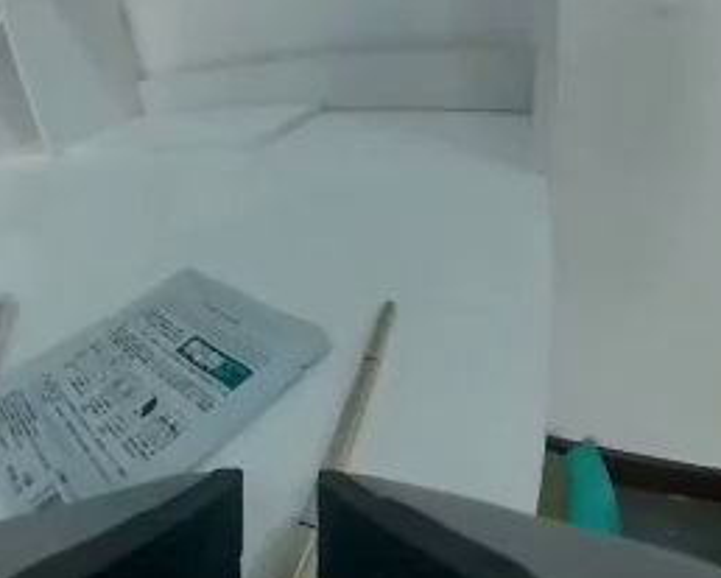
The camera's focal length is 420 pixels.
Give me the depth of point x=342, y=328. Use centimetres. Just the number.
20.6
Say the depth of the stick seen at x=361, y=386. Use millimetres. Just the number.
176
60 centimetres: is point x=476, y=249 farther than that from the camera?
no
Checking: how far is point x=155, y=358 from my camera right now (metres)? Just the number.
0.184
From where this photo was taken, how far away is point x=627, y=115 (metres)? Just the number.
0.496
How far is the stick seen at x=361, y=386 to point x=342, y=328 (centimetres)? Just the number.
3.8
